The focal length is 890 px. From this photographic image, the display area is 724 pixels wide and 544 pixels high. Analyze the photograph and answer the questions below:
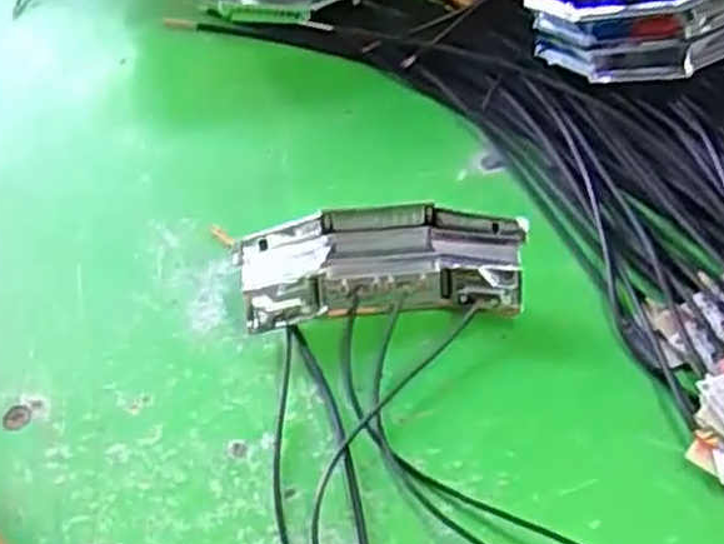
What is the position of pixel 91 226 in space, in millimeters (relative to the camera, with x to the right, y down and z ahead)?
(-108, -18, 357)

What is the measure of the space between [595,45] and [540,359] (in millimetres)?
136

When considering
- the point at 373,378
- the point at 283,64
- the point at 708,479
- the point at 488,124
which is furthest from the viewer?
the point at 283,64

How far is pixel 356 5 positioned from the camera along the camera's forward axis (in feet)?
1.352

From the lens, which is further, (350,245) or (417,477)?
(350,245)

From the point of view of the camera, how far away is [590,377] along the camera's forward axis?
29.7cm

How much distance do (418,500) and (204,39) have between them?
0.250 m

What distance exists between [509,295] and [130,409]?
135 mm

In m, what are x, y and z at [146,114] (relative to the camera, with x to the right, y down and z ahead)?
(-0.095, -0.070, 0.395)

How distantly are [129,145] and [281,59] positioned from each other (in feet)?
0.264

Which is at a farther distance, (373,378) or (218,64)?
(218,64)

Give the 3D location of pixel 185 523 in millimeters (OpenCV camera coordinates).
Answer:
(-55, 78, 276)

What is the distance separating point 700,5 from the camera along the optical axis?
1.058 ft

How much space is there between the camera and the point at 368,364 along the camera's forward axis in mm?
305

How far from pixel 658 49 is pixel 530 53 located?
0.058m

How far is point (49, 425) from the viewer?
0.300 meters

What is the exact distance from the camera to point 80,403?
1.000ft

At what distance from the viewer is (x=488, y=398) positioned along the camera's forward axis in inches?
11.60

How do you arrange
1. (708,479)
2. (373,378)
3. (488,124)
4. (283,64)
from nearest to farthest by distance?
1. (708,479)
2. (373,378)
3. (488,124)
4. (283,64)

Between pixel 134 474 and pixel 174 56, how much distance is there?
0.678 feet

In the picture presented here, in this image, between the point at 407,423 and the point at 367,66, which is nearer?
the point at 407,423

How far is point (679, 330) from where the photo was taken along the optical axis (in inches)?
11.92

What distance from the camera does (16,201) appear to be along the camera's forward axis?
14.50 inches
